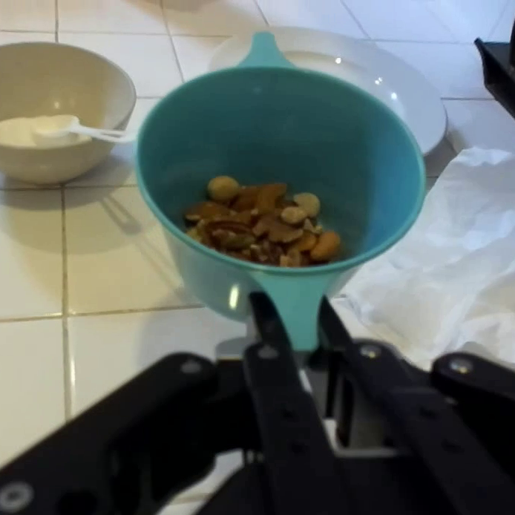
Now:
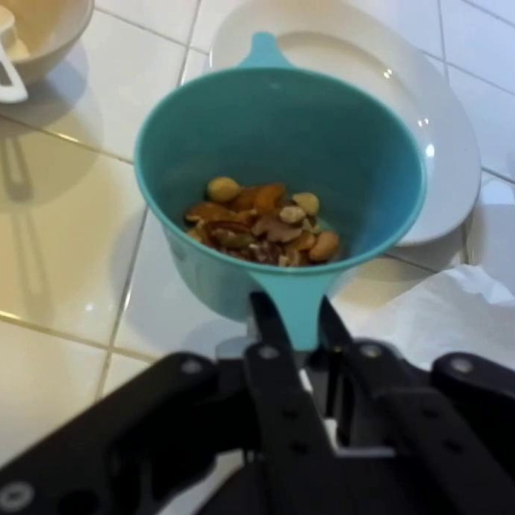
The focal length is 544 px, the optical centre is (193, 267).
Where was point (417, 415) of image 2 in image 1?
on the gripper
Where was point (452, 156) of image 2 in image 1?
[412, 96]
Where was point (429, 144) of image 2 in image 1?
[392, 94]
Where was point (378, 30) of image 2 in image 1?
[313, 34]
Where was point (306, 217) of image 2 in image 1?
moved
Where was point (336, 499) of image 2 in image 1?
on the gripper
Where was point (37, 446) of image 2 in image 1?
on the gripper
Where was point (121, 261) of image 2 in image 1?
hidden
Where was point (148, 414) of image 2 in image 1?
on the gripper
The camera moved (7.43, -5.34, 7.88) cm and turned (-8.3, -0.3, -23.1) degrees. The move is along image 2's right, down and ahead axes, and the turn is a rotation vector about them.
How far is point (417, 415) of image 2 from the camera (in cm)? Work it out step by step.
Same point in image 1: it moves with the camera, so can't triangulate
Depth ≈ 9.7 cm
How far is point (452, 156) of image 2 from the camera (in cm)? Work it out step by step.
Same point in image 1: (412, 96)
Lens distortion: small
Corrected for the turn = (412, 96) rotated by (8.3, 0.3, 23.1) degrees = (493, 114)
Disparity in y = 114 - 156 = -42 px
Pixels from centre = 114 - 267 = -153 px
Depth = (focal length × move down - pixels from centre × move ahead) / disparity = (544 × (-5.34) - (-153) × 7.88) / (-42) = (-2904.96 - (-1205.64)) / (-42) = -1699.32 / (-42) = 40.5 cm
